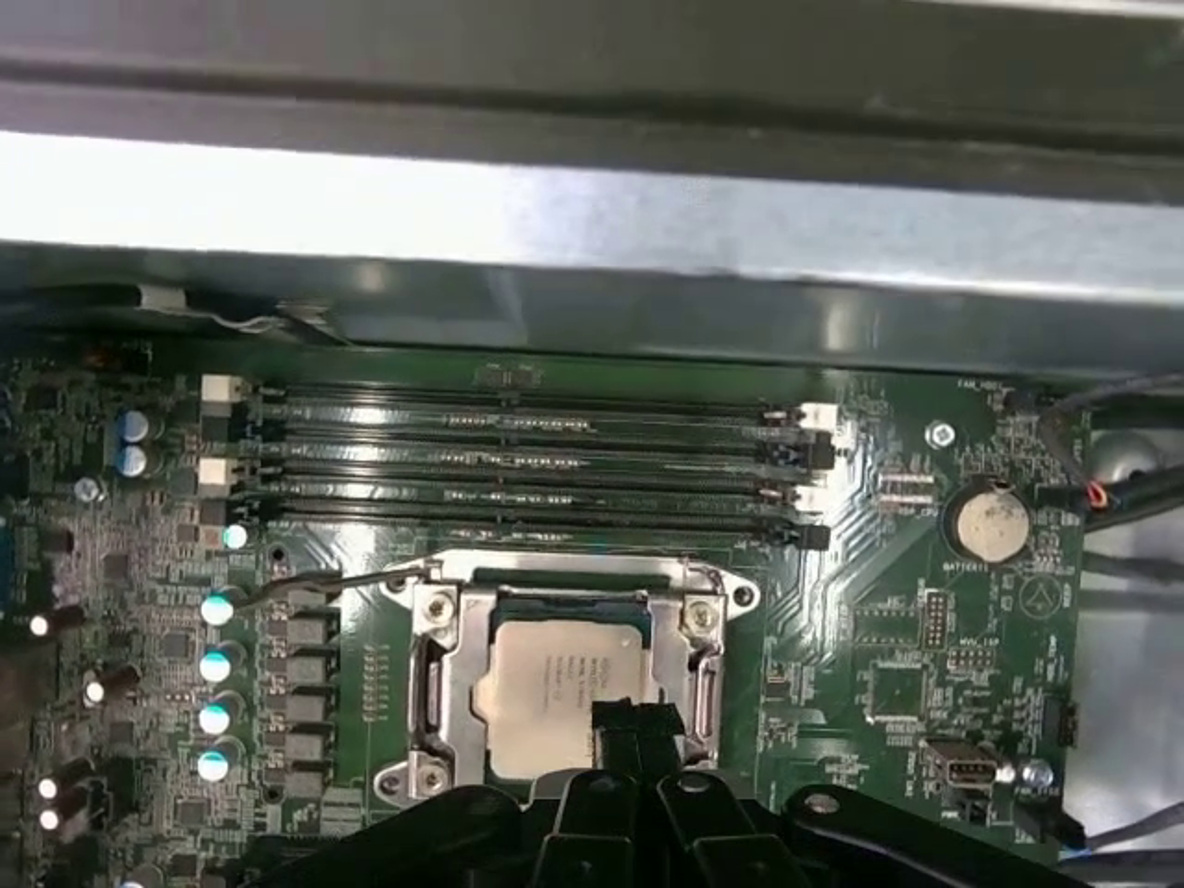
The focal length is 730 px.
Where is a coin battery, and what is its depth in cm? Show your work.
Location: (986, 522)
Edge pixels: (946, 525), (1031, 525)
Size in the image = 1031 - 946 = 85 px
Actual size ≈ 2.3 cm
Depth = focal length × actual size / size in the image = 730 × 2.3 / 85 = 19.8 cm
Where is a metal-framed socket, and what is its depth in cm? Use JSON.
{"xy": [435, 652], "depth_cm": 19.8}
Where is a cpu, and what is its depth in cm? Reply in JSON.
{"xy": [548, 670], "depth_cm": 19.4}
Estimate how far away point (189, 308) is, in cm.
15.8
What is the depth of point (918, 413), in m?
0.203
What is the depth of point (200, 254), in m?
0.051
